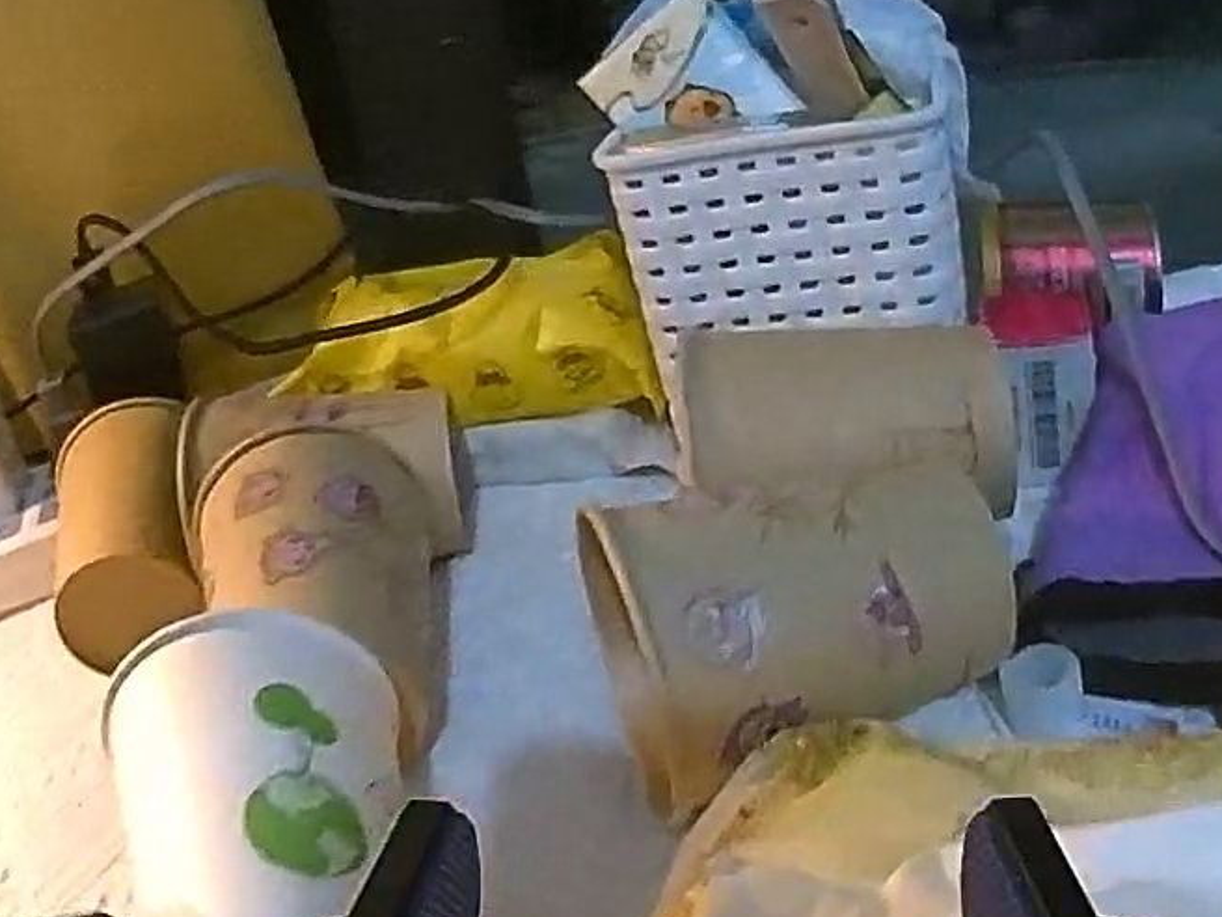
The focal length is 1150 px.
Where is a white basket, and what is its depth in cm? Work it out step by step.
Position in the image: (738, 224)
Edge pixels: (631, 262), (954, 187)
Size in the image = √((954 − 631)² + (262 − 187)²) = 332 px
True size ≈ 9.5 cm
Depth = focal length × true size ÷ size in the image = 1150 × 9.5 ÷ 332 = 32.9 cm
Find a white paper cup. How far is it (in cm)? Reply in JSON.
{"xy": [252, 737], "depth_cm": 21.0}
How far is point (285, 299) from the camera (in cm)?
42.7
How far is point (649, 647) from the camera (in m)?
0.215
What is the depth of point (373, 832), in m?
0.210
